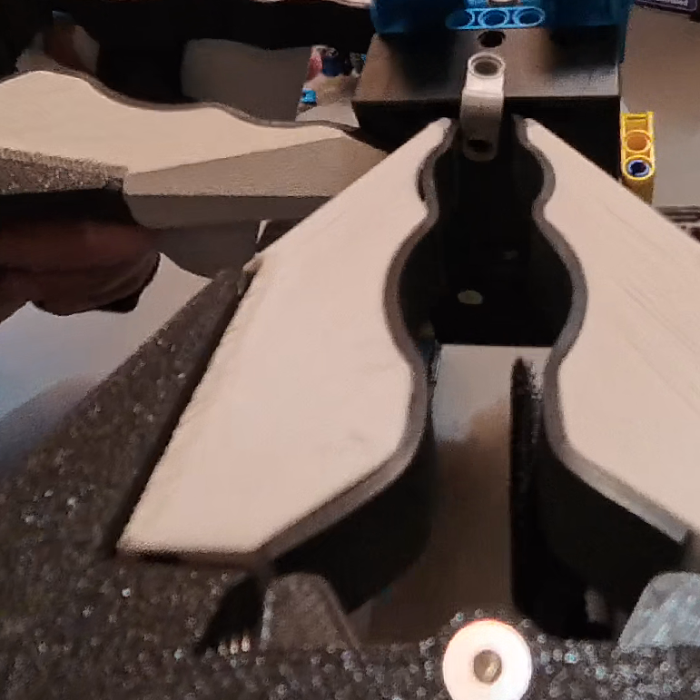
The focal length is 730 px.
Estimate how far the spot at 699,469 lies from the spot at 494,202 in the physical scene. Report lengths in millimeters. 90 millimeters
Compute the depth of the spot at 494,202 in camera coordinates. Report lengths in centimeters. 14.8 centimeters
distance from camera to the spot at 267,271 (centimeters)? 9.9 centimeters
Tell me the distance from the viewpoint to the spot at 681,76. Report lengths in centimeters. 38.6 centimeters
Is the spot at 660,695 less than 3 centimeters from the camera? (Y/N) N
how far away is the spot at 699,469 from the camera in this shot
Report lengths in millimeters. 68 millimeters
